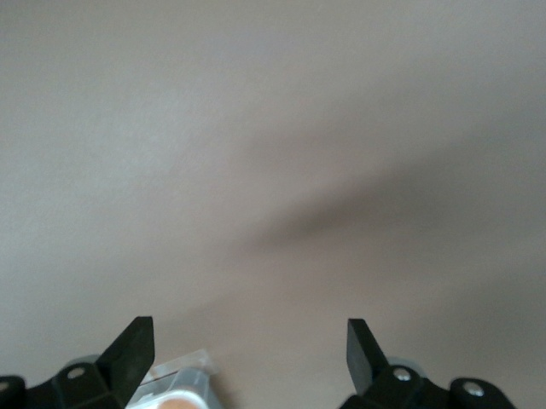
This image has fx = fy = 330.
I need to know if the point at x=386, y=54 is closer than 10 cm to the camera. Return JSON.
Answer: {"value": false}
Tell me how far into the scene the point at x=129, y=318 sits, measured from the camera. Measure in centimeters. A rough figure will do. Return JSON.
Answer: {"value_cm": 31}
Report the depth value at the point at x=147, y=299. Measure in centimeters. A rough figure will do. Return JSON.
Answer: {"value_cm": 31}
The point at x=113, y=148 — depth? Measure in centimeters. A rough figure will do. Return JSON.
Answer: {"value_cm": 27}
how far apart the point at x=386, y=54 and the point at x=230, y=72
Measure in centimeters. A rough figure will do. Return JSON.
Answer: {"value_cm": 12}
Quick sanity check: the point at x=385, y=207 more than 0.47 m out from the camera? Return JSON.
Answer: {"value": false}
